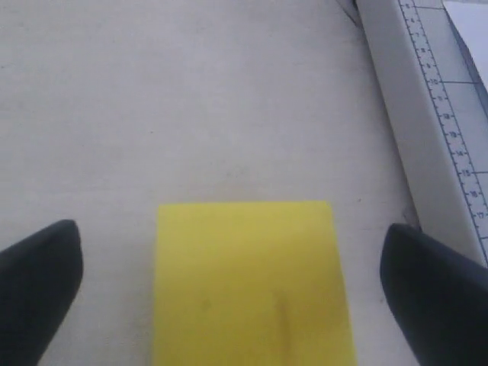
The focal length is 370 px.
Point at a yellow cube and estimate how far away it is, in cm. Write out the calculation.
Pixel: (252, 282)
Edge pixels: (154, 283), (344, 283)
Span in the image = 344 - 154 = 190 px
Physical span ≈ 6.0 cm
Distance = focal length × physical span / span in the image = 370 × 6.0 / 190 = 11.7 cm
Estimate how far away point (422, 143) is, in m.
0.193
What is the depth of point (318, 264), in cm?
12.3
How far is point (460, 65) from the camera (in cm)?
20.4
